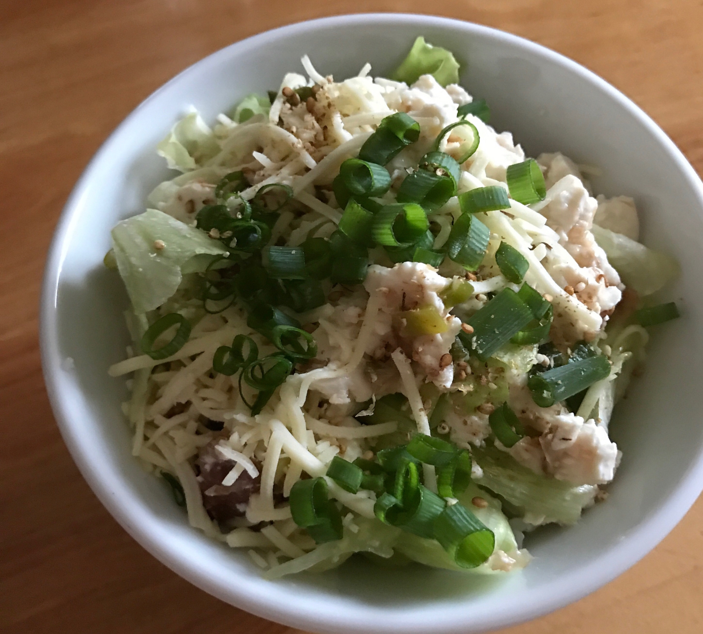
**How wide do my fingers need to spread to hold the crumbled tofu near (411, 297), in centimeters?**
1.9 centimeters

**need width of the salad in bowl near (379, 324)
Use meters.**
0.119 meters

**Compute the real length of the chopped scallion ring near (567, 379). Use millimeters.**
19 millimeters

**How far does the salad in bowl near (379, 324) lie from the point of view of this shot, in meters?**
0.207 meters

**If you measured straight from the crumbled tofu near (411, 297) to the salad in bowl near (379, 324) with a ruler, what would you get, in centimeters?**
0.9 centimeters

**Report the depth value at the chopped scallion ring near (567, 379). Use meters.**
0.212 meters

